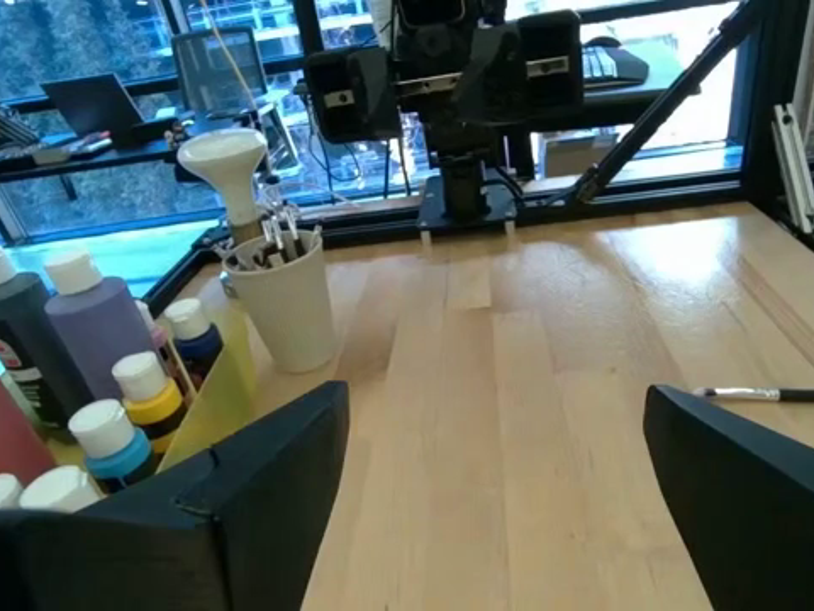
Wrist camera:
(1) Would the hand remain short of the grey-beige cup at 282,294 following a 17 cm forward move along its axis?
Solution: yes
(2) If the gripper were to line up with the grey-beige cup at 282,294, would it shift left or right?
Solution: I'd say left.
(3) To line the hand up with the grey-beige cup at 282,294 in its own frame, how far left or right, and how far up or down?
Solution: Shift 14.2 cm to the left and 8.3 cm down.
